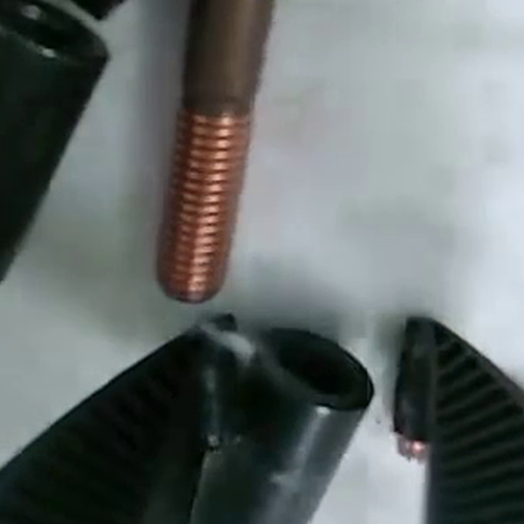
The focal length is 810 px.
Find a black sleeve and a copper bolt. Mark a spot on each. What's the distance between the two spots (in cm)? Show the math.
Black sleeve: at (278, 460), depth ~ 11.8 cm
Copper bolt: at (236, 44), depth ~ 10.2 cm
Offset across the image ~ 5.7 cm
Depth offset = 11.8 - 10.2 = 1.6 cm
Distance = sqrt(offset across the image**2 + depth offset**2) = sqrt(5.7**2 + 1.6**2) = 5.9 cm
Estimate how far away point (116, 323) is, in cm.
13.2
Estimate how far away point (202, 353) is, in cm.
11.8
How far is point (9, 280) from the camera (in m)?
0.129
